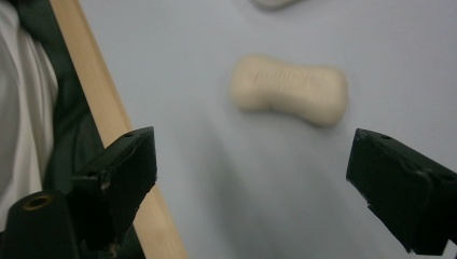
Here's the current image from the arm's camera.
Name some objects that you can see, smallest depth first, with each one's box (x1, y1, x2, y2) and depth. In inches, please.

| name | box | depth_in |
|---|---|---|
| beige soap bar | [231, 54, 348, 126] | 6.8 |
| dark green cloth | [10, 0, 144, 259] | 10.0 |
| white cloth | [0, 0, 58, 231] | 10.2 |

